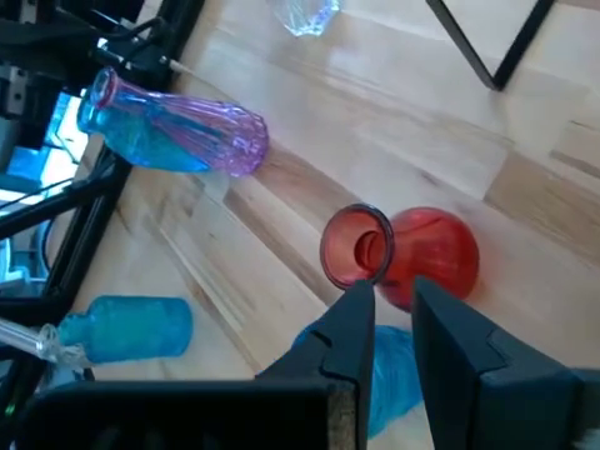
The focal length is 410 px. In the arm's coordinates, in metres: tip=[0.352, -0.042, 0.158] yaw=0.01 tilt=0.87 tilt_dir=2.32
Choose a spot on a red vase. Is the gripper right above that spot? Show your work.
Red vase: at (360, 233)
Where the gripper would land: (552, 312)
Gap right in the picture ≈ -0.059 m
Gap up in the picture ≈ 0.037 m
Picture right, in the arm's axes = (cos(yaw), sin(yaw)) = (cos(0.01), sin(0.01)) = (1.000, 0.010)
Picture up, in the arm's axes = (-sin(yaw), cos(yaw)) = (-0.010, 1.000)
Move = gap right * picture right + gap up * picture up = -0.059 * (1.000, 0.010) + 0.037 * (-0.010, 1.000) = (-0.059, 0.036) m
New position = tip + move = (0.352, -0.042) + (-0.059, 0.036) = (0.293, -0.006) m
Length of the move = sqrt((-0.059)^2 + 0.036^2) = 0.069 m
Lined up (within 0.02 m)? 0.069 >= 0.02, so no
